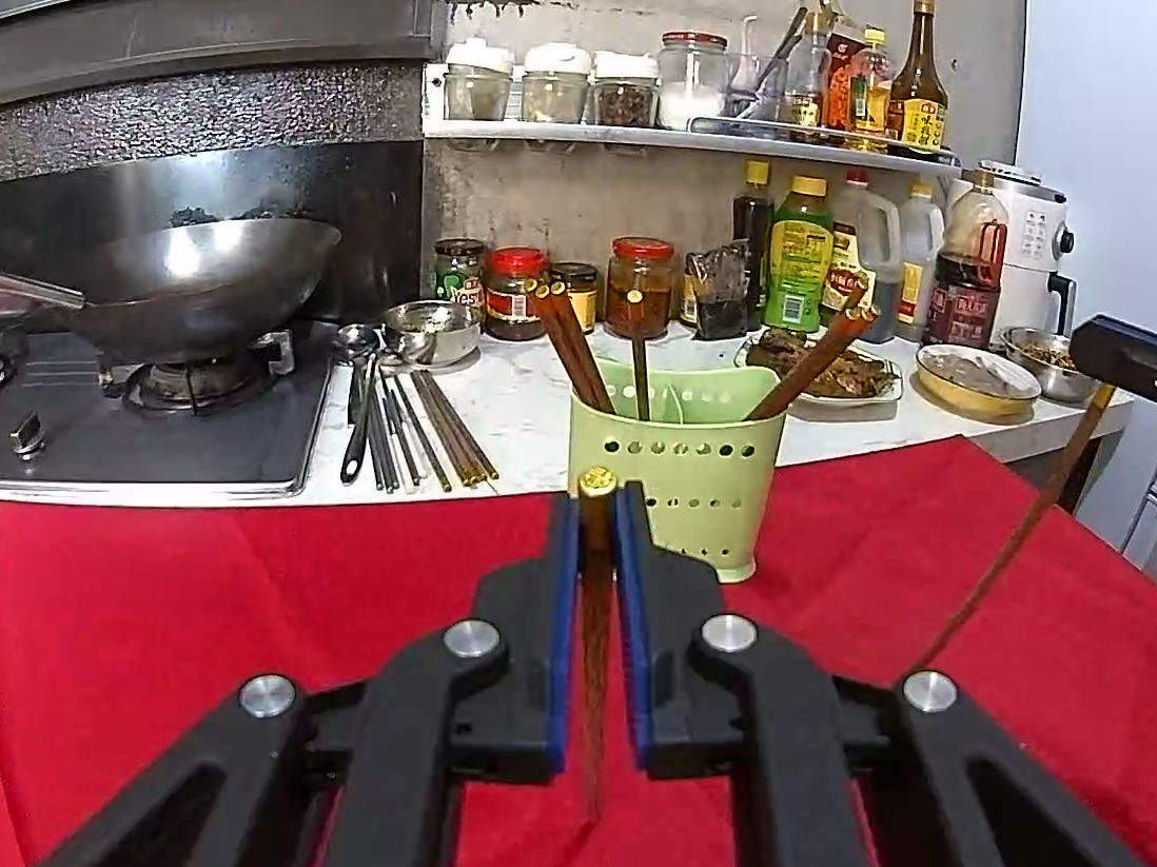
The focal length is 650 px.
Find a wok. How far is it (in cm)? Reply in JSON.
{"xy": [218, 299], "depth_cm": 50.2}
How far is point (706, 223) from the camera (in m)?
0.957
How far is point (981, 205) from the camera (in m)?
0.824
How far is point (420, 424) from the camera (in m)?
0.627
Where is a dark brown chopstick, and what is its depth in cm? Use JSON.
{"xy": [850, 318], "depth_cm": 32.0}
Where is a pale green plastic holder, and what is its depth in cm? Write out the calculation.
Position in the image: (704, 466)
Edge pixels: (568, 467), (771, 476)
Size in pixels = √((771 - 568)² + (476 - 467)²) = 203 px
Physical size ≈ 13.2 cm
Distance from the camera = focal length × physical size / size in pixels = 650 × 13.2 / 203 = 42.3 cm
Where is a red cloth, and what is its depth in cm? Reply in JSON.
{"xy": [77, 637], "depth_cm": 29.7}
